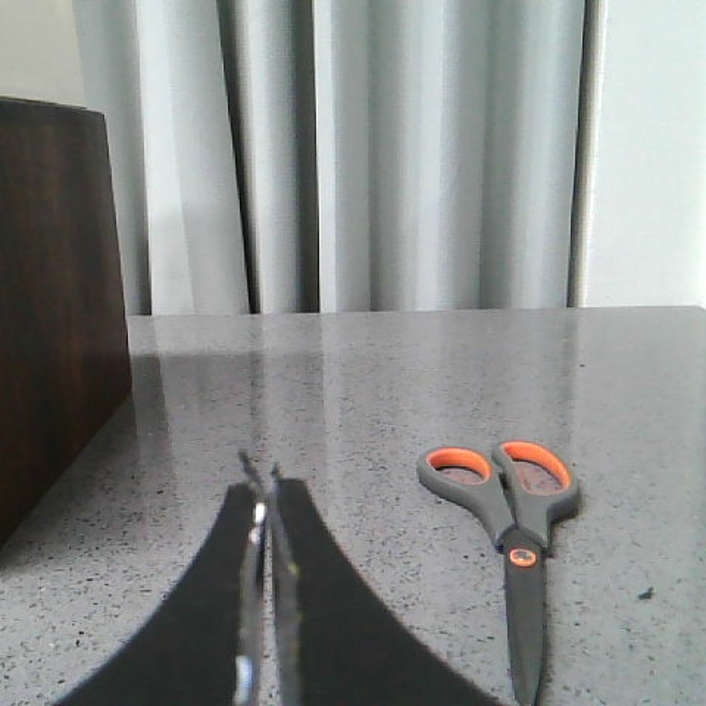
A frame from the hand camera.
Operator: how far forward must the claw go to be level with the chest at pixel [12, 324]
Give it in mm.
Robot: 236 mm
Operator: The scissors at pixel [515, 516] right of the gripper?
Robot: yes
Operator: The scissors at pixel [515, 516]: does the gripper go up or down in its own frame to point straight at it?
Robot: down
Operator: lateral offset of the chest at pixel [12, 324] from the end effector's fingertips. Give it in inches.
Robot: 4.8 in to the left
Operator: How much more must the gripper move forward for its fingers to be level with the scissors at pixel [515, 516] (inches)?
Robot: 7.4 in
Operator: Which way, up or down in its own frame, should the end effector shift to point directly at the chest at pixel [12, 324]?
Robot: down
